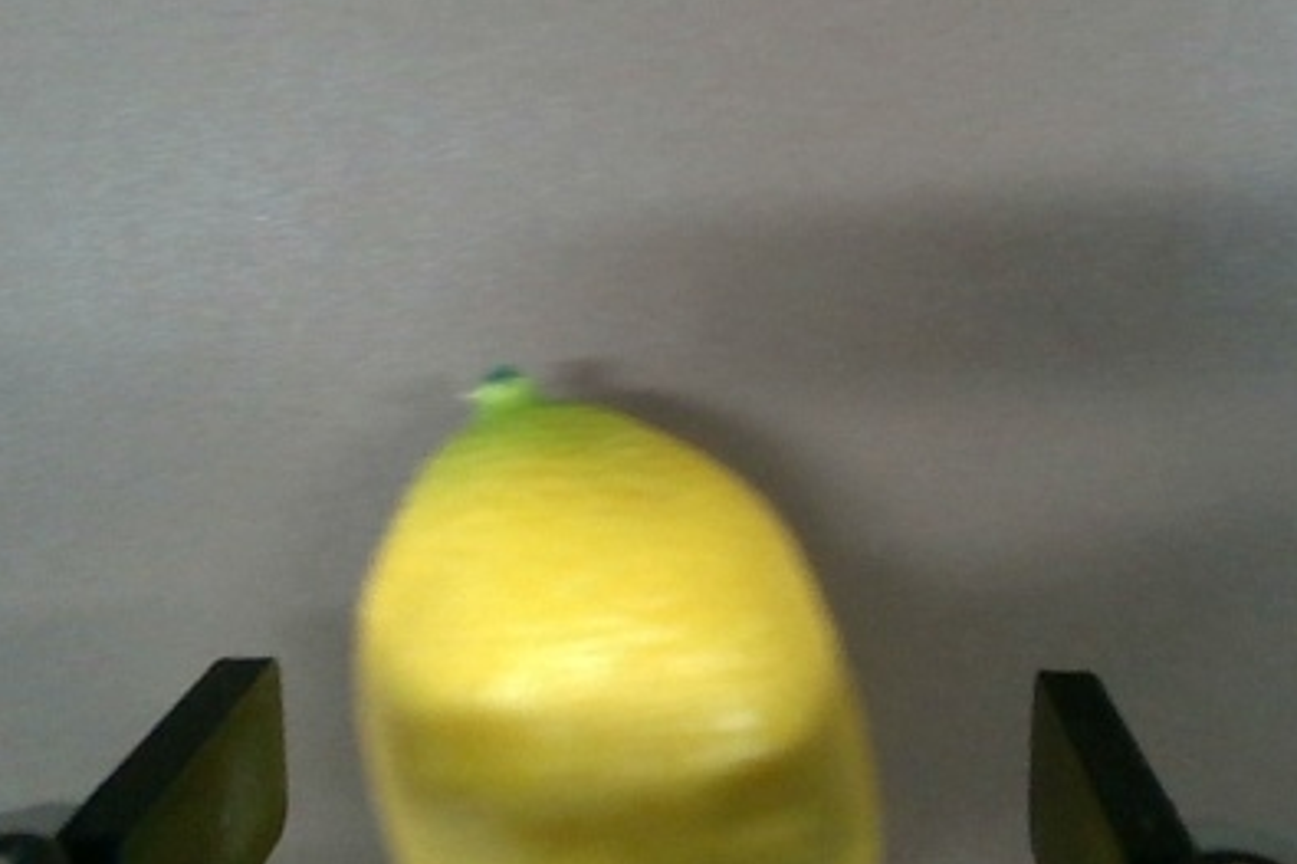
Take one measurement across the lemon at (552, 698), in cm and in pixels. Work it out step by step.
Actual size: about 6.8 cm
Opposite edges: (356, 698), (858, 698)
Size in pixels = 858 - 356 = 502 px
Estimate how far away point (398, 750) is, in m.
0.162
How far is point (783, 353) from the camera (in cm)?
20.2
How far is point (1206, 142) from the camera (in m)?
0.203
